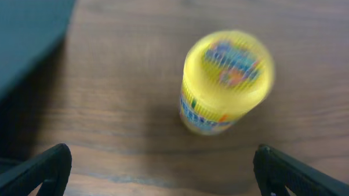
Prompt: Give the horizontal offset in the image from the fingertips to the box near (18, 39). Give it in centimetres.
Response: left: 17.7 cm

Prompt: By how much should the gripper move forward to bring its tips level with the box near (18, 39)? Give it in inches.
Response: 6.3 in

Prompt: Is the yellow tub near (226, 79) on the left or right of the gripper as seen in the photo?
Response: right

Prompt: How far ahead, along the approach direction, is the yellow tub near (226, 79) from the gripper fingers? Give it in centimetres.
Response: 3.2 cm

